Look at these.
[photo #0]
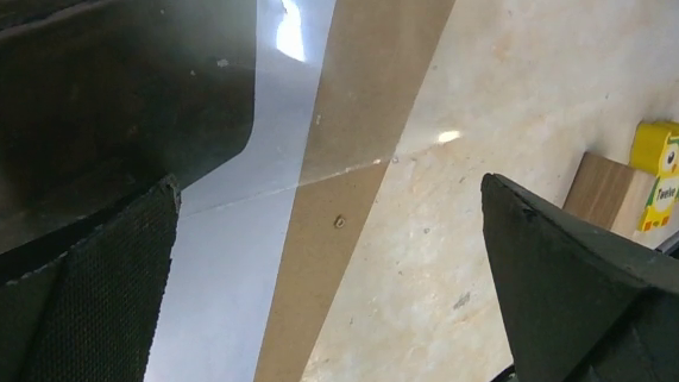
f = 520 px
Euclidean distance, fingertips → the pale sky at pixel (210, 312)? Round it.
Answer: 0.07 m
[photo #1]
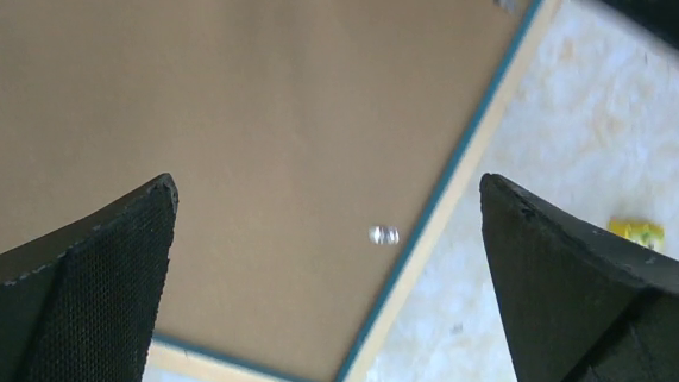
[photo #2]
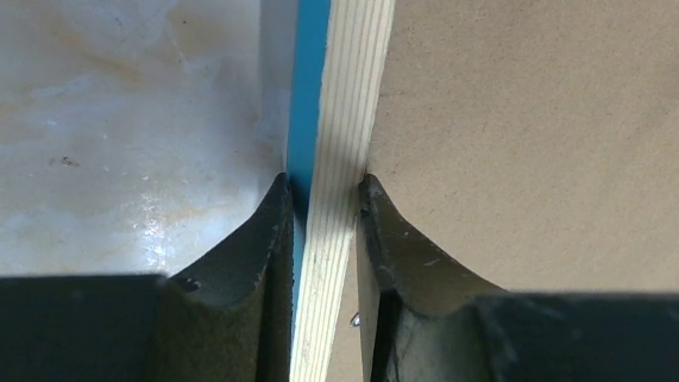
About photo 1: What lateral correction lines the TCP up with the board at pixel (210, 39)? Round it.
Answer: Left 0.07 m
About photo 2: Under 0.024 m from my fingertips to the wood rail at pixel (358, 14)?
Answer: No
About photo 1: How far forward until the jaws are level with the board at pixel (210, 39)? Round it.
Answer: 0.15 m
